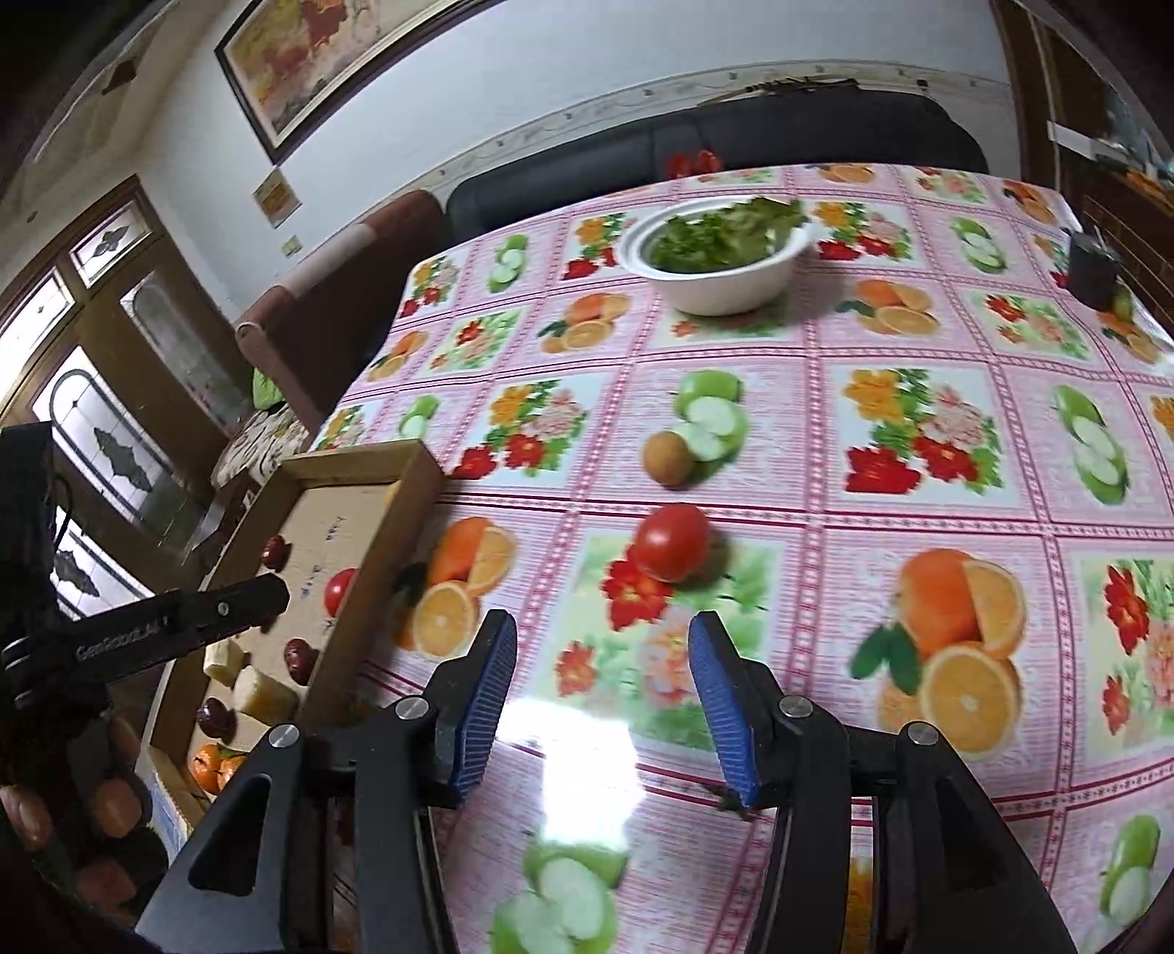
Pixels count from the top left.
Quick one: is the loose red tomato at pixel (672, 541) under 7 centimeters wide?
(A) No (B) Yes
B
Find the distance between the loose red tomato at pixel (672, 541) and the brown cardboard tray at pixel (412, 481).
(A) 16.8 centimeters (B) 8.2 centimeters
A
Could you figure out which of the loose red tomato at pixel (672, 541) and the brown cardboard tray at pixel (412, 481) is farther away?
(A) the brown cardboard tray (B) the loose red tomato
A
